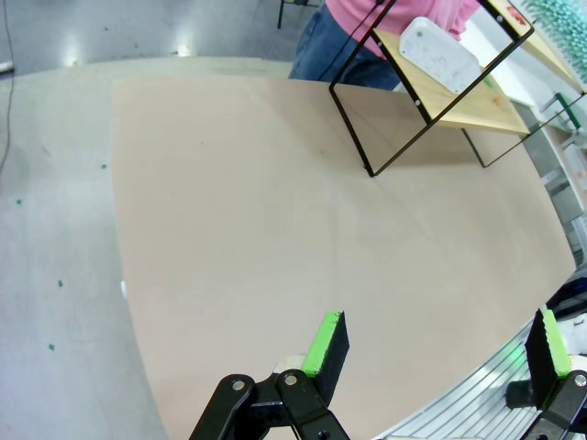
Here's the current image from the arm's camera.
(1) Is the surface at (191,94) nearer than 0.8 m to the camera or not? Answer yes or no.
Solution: yes
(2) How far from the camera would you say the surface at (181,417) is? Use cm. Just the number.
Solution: 28.7
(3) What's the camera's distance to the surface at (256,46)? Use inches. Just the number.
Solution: 69.1
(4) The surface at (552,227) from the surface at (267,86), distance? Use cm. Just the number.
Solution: 94.5
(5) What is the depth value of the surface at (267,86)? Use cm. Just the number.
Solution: 55.6
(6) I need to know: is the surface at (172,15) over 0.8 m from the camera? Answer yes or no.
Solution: yes
